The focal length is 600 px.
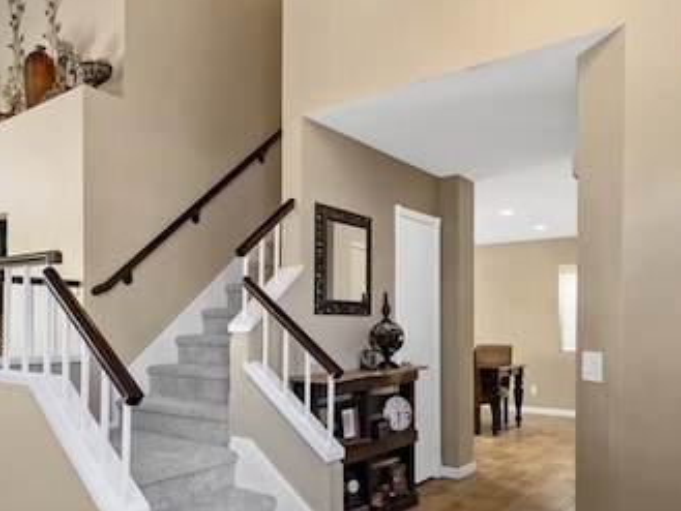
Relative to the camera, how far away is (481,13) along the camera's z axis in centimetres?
335

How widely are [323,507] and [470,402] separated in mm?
2880

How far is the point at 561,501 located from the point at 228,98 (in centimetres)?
412

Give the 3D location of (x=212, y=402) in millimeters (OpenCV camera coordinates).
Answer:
(-824, 935, 3657)

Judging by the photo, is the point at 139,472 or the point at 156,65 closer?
the point at 139,472

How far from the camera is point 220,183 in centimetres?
473

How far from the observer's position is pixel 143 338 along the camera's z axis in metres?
3.97

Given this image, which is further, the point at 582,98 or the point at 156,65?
the point at 156,65

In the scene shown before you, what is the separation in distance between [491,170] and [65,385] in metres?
4.24

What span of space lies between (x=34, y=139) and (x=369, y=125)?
2.32 meters

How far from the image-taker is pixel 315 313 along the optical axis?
402 cm

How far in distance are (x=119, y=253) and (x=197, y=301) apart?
0.76 m

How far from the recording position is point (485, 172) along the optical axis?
560 centimetres

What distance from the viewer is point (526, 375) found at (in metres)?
10.1

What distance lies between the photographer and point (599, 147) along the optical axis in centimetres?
312

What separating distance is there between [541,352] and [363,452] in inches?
266

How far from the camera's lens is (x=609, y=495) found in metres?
2.87

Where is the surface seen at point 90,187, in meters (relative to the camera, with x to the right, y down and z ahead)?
(-1.63, -0.44, 3.74)

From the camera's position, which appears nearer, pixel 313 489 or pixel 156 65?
pixel 313 489

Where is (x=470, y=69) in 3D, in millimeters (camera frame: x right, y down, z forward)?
(628, -931, 3362)

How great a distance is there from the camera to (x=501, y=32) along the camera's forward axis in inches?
129
